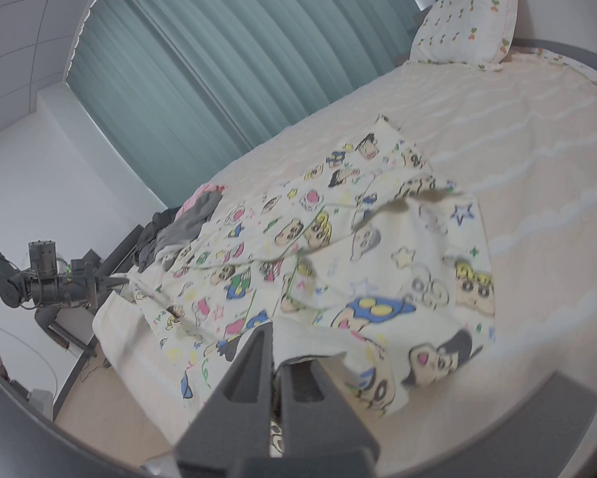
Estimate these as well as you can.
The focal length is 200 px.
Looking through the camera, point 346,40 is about 97.6 cm away.
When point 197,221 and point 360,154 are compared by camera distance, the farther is point 197,221.
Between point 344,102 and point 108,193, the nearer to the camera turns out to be point 344,102.
